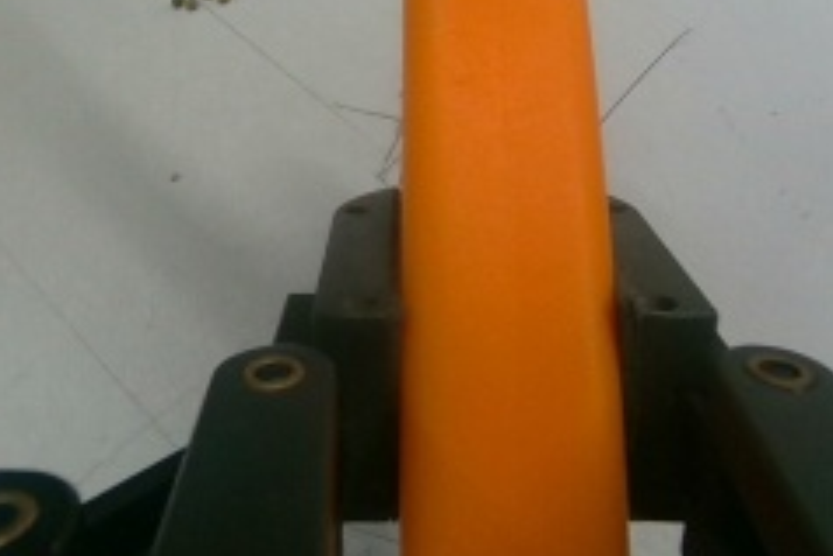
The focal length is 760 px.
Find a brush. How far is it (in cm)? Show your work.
Pixel: (498, 141)
Opposite edges: (405, 213), (608, 207)
Size in the image = sqrt((608 - 405)^2 + (213 - 207)^2) = 203 px
Physical size: about 2.3 cm
Depth = focal length * physical size / size in the image = 760 * 2.3 / 203 = 8.6 cm
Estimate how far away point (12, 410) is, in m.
0.172
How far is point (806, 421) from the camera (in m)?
0.064
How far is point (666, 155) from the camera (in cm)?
22.3
